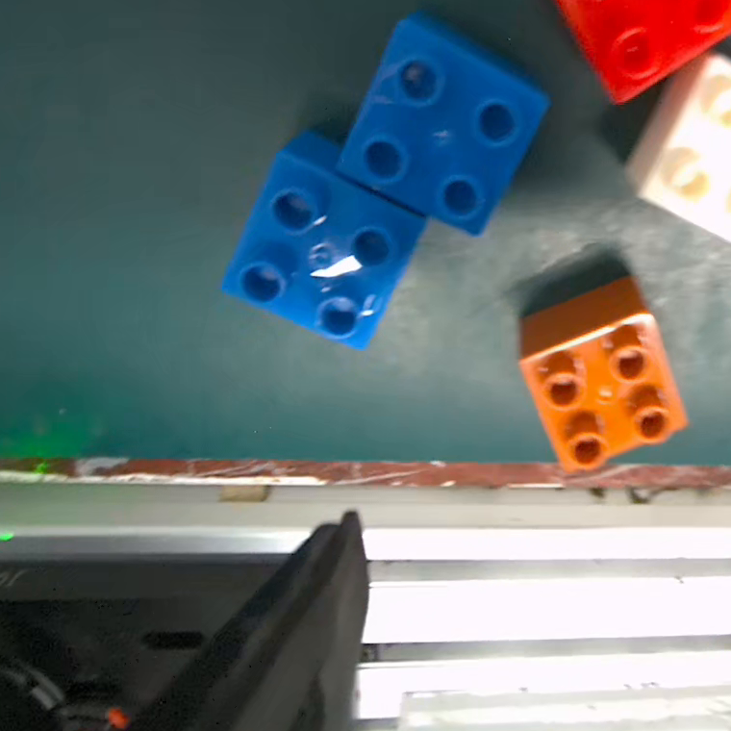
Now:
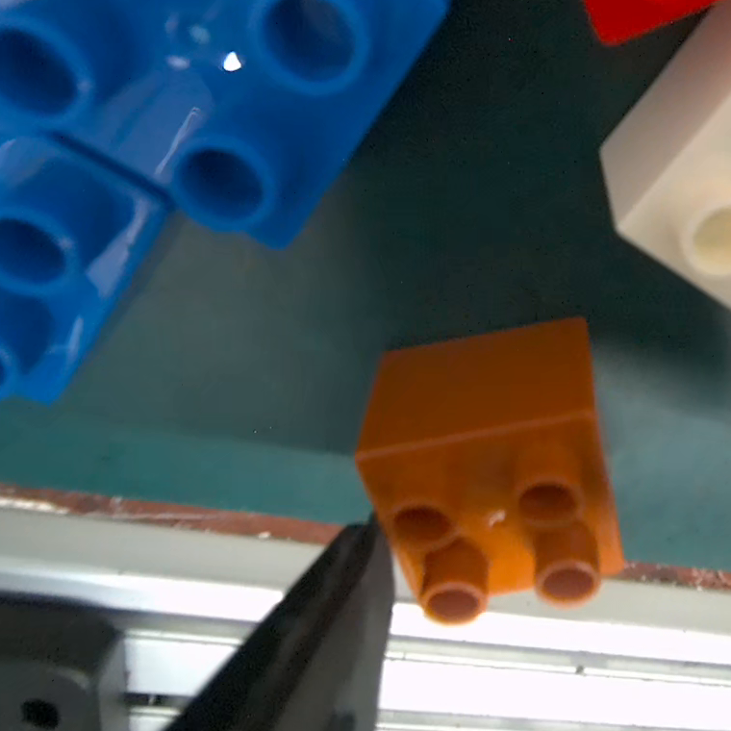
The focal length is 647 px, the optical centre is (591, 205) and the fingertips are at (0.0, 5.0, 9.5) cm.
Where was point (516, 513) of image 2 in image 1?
[616, 379]
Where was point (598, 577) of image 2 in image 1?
[671, 418]
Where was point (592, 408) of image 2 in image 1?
[648, 310]
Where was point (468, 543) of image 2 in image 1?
[590, 408]
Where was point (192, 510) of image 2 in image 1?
[404, 467]
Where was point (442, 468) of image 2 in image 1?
[570, 358]
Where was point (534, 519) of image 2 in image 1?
[626, 380]
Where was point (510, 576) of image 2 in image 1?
[618, 428]
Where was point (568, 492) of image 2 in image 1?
[644, 357]
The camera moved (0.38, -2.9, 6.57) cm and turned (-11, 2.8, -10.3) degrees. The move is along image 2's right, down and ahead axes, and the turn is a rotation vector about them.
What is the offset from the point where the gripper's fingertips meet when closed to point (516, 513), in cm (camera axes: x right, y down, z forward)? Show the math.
Same point in image 1: (616, 379)
Lens distortion: small
Without the rotation = (616, 379) rotated by (11, -2.8, 10.3) degrees = (565, 250)
Parallax in y = 250 - 513 = -263 px
Pixels from centre = 250 - 205 = 45 px
Depth = (focal length × move down - pixels from centre × move ahead) / parallax = (647 × (-2.9) - 45 × 6.57) / (-263) = (-1876.3 - 295.65) / (-263) = -2171.95 / (-263) = 8.3 cm
Right of the camera ≈ -1.0 cm
Down from the camera ≈ 3.7 cm
From the fingertips = (right, down, depth) - fingertips = (-1.0, 3.7, 8.3) - (0.0, 5.0, 9.5) = (-1.0, -1.3, -1.2) cm
Between the fingers? maybe
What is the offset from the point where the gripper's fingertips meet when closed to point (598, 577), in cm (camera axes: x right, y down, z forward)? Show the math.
Same point in image 1: (671, 418)
Lens distortion: small
Without the rotation = (671, 418) rotated by (11, -2.8, 10.3) degrees = (610, 295)
Parallax in y = 295 - 577 = -282 px
Pixels from centre = 295 - 205 = 90 px
Depth = (focal length × move down - pixels from centre × move ahead) / parallax = (647 × (-2.9) - 90 × 6.57) / (-282) = (-1876.3 - 591.3) / (-282) = -2467.6 / (-282) = 8.8 cm
Right of the camera ≈ 0.1 cm
Down from the camera ≈ 4.7 cm
From the fingertips = (right, down, depth) - fingertips = (0.1, 4.7, 8.8) - (0.0, 5.0, 9.5) = (0.1, -0.3, -0.7) cm
Between the fingers? yes
